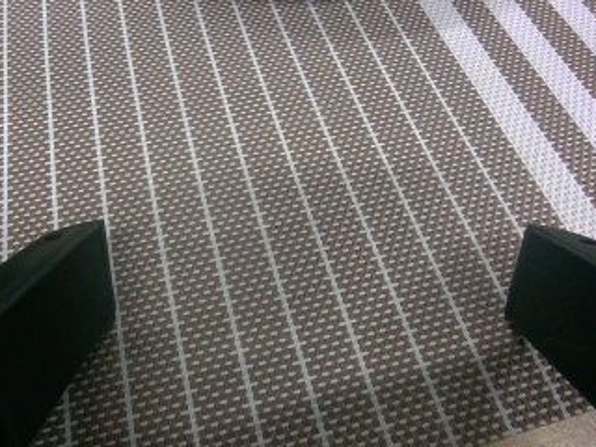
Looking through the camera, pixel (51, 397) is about 0.062m away.
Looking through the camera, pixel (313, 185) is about 0.109m away.
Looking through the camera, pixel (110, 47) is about 0.127m away.
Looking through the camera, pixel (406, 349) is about 0.092m away.
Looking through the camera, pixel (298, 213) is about 0.105m away.
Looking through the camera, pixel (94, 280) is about 0.076m away.
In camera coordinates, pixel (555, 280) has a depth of 0.076m.
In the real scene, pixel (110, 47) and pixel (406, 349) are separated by 0.126m, point to point.
